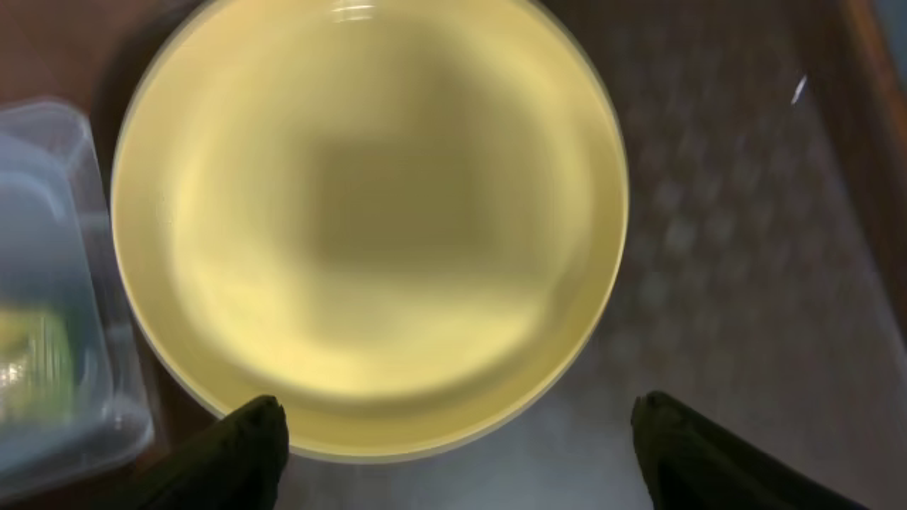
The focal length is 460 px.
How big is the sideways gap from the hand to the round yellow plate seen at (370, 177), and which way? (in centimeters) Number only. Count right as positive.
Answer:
-3.5
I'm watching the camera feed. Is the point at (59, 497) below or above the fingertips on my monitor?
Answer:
Below
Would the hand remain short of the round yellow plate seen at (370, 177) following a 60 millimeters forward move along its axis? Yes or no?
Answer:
Yes
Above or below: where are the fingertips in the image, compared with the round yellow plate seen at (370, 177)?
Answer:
Below
